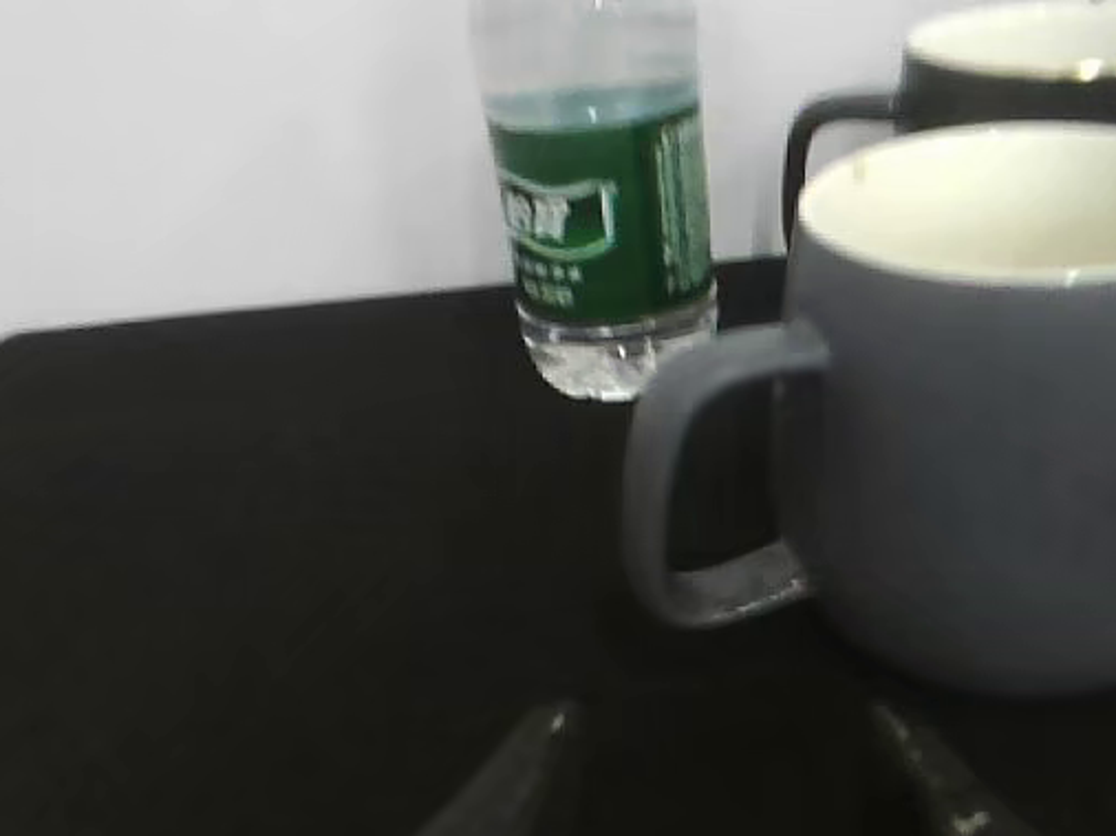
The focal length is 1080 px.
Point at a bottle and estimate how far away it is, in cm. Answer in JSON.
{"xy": [587, 78], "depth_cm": 27.1}
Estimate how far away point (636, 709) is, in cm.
20.4
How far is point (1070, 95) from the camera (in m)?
0.259
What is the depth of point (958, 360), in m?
0.165
